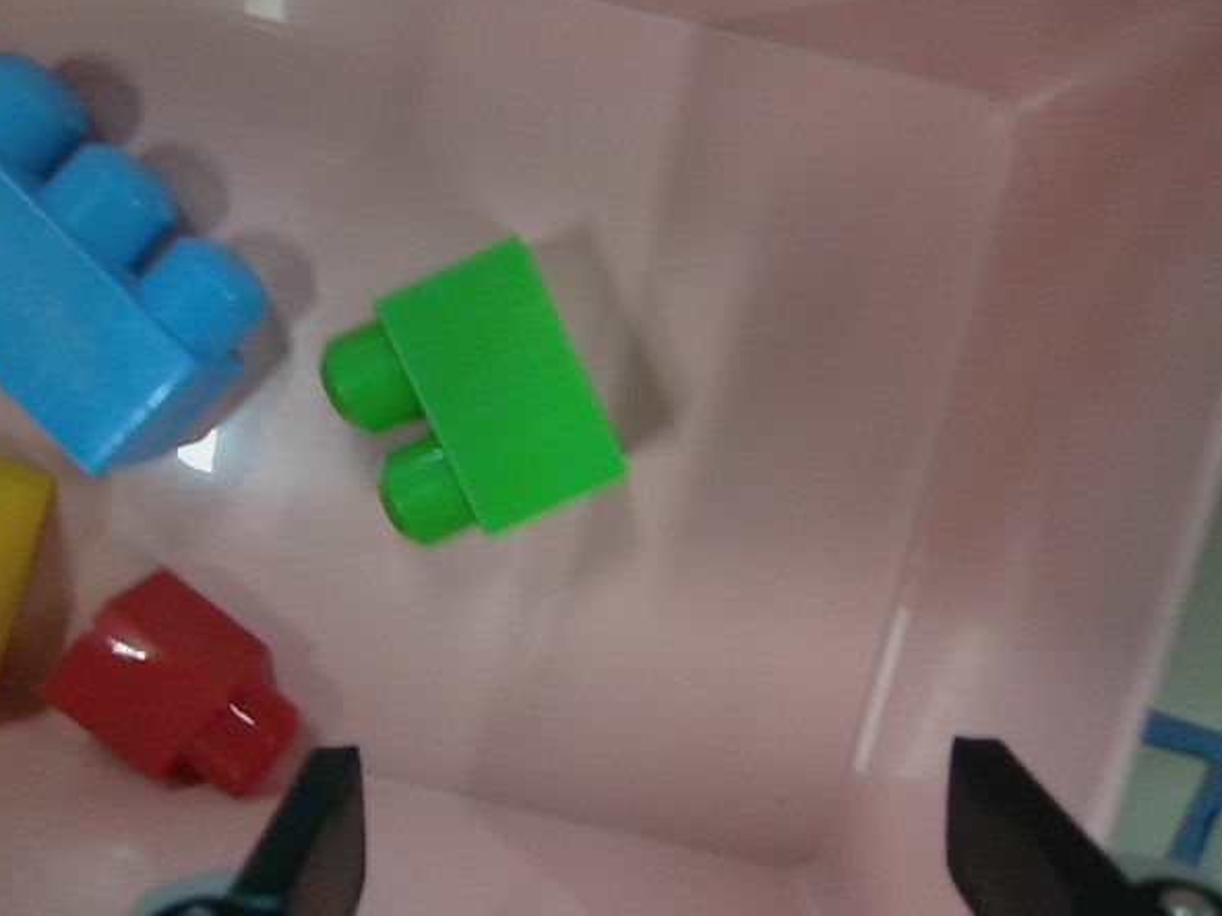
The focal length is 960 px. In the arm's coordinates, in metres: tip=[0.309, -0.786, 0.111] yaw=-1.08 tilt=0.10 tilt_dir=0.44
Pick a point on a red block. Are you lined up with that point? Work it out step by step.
Red block: pixel (164, 679)
Spot straight below the gripper: (622, 623)
Gap right in the image ≈ -0.115 m
Gap up in the image ≈ -0.005 m
Image right, in the arm's axes = (cos(yaw), sin(yaw)) = (cos(-1.08), sin(-1.08)) = (0.471, -0.882)
Image up, in the arm's axes = (-sin(yaw), cos(yaw)) = (0.882, 0.471)
Move = gap right * image right + gap up * image up = -0.115 * (0.471, -0.882) + (-0.005) * (0.882, 0.471) = (-0.059, 0.099) m
Target = tip + move = (0.309, -0.786) + (-0.059, 0.099) = (0.250, -0.687) m
Length of the move = sqrt((-0.059)^2 + 0.099^2) = 0.115 m
Lined up (within 0.02 m)? 0.115 >= 0.02, so no
